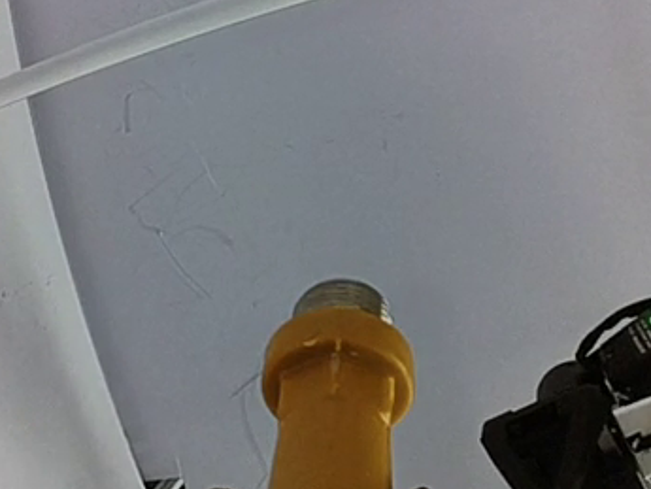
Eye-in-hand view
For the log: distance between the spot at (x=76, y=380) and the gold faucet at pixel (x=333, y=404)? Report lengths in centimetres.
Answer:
63.4
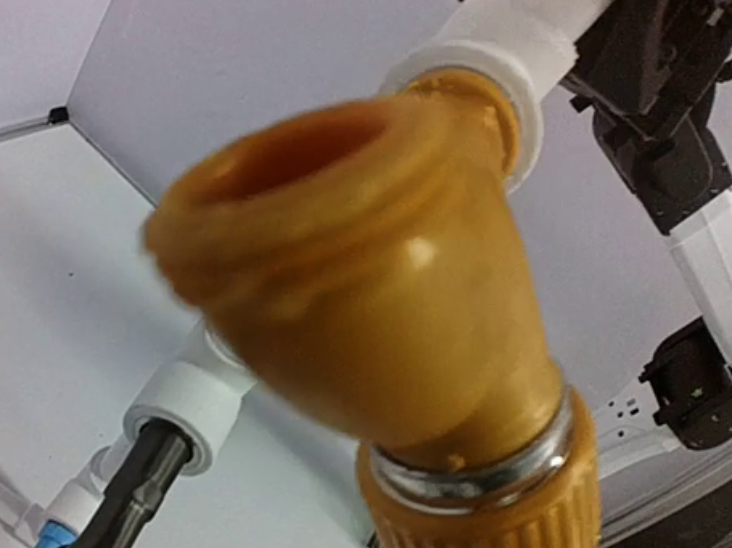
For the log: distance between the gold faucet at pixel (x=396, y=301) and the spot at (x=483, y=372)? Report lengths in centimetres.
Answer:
1.7
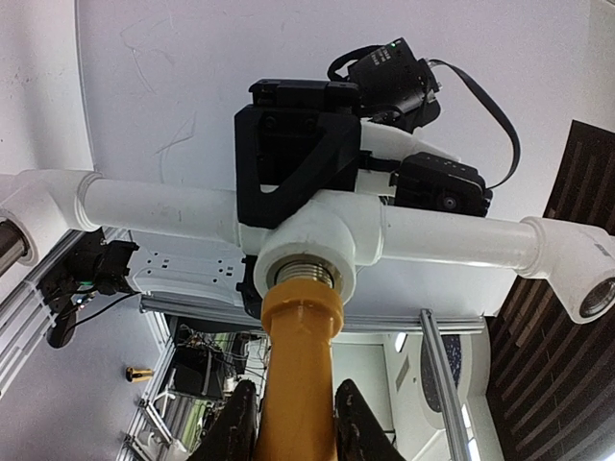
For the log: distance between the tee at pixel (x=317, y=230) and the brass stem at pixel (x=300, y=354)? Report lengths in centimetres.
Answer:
5.0
